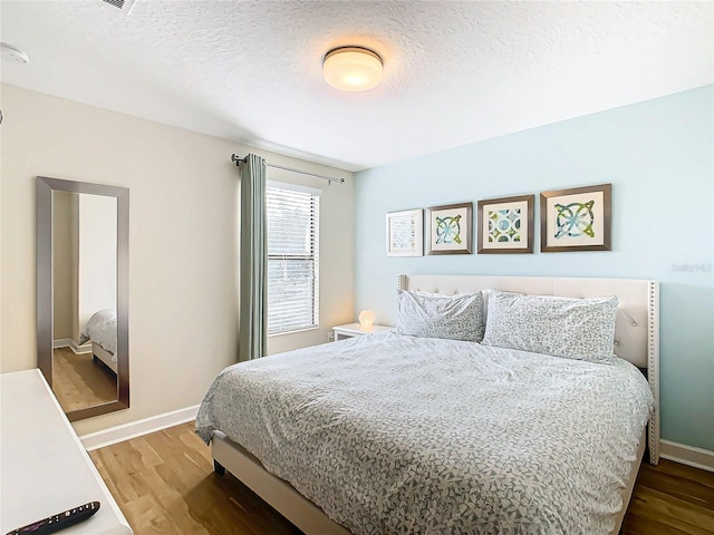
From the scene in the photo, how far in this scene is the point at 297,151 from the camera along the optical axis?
368 centimetres

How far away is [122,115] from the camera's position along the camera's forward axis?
107 inches

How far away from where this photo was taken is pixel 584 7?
5.26 feet

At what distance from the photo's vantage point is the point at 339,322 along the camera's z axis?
4.42 m

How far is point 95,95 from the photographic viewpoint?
2443 mm

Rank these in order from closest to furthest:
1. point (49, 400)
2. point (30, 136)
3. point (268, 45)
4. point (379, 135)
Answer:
point (49, 400)
point (268, 45)
point (30, 136)
point (379, 135)

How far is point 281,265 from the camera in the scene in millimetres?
3869

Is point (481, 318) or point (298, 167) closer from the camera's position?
point (481, 318)

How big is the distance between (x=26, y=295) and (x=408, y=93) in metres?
2.86

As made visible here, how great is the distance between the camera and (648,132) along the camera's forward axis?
253 centimetres

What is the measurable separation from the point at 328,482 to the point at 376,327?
2.80 m

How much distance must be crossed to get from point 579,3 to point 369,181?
2.95m

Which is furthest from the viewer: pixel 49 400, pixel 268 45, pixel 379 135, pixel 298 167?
pixel 298 167

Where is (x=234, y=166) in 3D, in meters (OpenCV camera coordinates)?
(-1.16, -0.96, 3.40)

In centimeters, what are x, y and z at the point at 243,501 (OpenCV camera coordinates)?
(-63, 131, 201)

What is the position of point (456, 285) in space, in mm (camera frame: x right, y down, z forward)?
(964, 178, 3463)

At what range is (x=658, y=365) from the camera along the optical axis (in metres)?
2.46

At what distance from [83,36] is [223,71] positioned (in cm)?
67

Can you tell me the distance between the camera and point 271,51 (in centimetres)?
195

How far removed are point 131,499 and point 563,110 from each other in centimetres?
382

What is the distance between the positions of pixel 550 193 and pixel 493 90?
3.46 feet

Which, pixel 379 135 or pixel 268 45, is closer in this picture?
pixel 268 45

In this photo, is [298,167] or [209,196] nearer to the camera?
[209,196]
